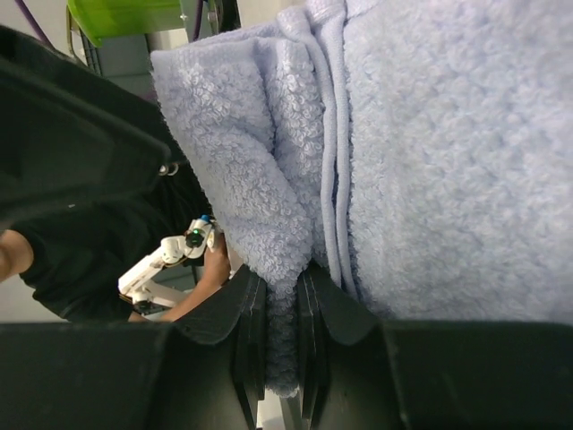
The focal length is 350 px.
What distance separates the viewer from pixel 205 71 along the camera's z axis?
4.08 inches

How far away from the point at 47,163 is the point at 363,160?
0.082 m

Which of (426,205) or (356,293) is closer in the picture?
(426,205)

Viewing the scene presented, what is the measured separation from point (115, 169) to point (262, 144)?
47mm

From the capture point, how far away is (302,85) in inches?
4.38

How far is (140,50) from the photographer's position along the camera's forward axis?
1.980m

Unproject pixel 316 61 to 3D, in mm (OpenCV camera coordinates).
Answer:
(10, -49, 112)

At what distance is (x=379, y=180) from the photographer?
9.4cm

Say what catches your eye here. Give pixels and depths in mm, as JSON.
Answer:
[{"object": "light-blue towel", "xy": [448, 161], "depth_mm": 68}]

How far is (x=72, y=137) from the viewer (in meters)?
0.085

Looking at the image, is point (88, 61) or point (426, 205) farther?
point (88, 61)

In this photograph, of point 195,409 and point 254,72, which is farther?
point 254,72

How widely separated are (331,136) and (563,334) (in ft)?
0.284

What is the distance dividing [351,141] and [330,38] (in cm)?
3.2

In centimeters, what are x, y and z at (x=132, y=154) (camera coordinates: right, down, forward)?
(-3.8, -1.5, 8.8)

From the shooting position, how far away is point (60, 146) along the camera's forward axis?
0.280ft

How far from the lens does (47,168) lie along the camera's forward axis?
0.283 feet

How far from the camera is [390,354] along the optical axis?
0.031 m
